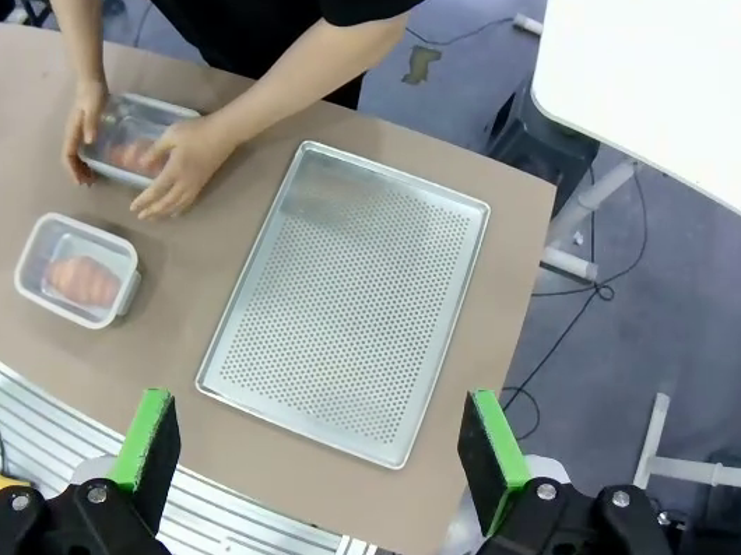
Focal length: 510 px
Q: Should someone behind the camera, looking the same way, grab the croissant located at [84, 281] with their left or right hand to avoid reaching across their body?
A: left
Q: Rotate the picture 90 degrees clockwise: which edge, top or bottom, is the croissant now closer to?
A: top
